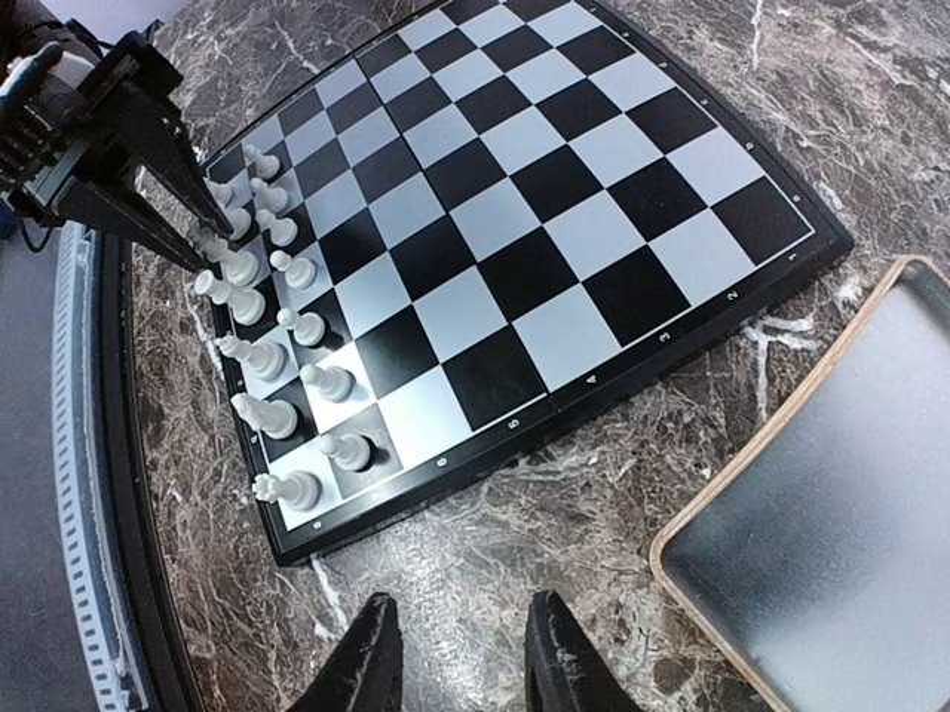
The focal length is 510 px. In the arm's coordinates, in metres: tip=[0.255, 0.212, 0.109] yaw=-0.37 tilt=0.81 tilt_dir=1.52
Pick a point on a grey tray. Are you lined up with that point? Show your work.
Grey tray: pixel (806, 559)
Spot straight below the gripper: (546, 566)
Gap right in the picture ≈ 0.102 m
Gap up in the picture ≈ -0.006 m
Picture right, in the arm's axes = (cos(yaw), sin(yaw)) = (cos(-0.37), sin(-0.37)) = (0.932, -0.362)
Picture up, in the arm's axes = (-sin(yaw), cos(yaw)) = (0.362, 0.932)
Move = gap right × picture right + gap up × picture up = 0.102 × (0.932, -0.362) + (-0.006) × (0.362, 0.932) = (0.093, -0.043) m
Target = tip + move = (0.255, 0.212) + (0.093, -0.043) = (0.348, 0.169) m
Distance to move = √(0.093² + (-0.043)²) = 0.102 m
Lined up (within 0.02 m)? 0.102 ≥ 0.02, so no
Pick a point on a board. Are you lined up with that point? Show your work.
Board: pixel (539, 215)
Spot straight below the gripper: (546, 566)
Gap right in the picture ≈ 0.007 m
Gap up in the picture ≈ 0.142 m
Picture right, in the arm's axes = (cos(yaw), sin(yaw)) = (cos(-0.37), sin(-0.37)) = (0.932, -0.362)
Picture up, in the arm's axes = (-sin(yaw), cos(yaw)) = (0.362, 0.932)
Move = gap right × picture right + gap up × picture up = 0.007 × (0.932, -0.362) + 0.142 × (0.362, 0.932) = (0.058, 0.130) m
Target = tip + move = (0.255, 0.212) + (0.058, 0.130) = (0.313, 0.342) m
Distance to move = √(0.058² + 0.130²) = 0.142 m
Lined up (within 0.02 m)? 0.142 ≥ 0.02, so no
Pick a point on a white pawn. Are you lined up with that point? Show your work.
White pawn: pixel (299, 270)
Spot straight below the gripper: (546, 566)
Gap right in the picture ≈ -0.112 m
Gap up in the picture ≈ 0.136 m
Picture right, in the arm's axes = (cos(yaw), sin(yaw)) = (cos(-0.37), sin(-0.37)) = (0.932, -0.362)
Picture up, in the arm's axes = (-sin(yaw), cos(yaw)) = (0.362, 0.932)
Move = gap right × picture right + gap up × picture up = -0.112 × (0.932, -0.362) + 0.136 × (0.362, 0.932) = (-0.055, 0.167) m
Target = tip + move = (0.255, 0.212) + (-0.055, 0.167) = (0.200, 0.379) m
Distance to move = √((-0.055)² + 0.167²) = 0.176 m
Lined up (within 0.02 m)? 0.176 ≥ 0.02, so no
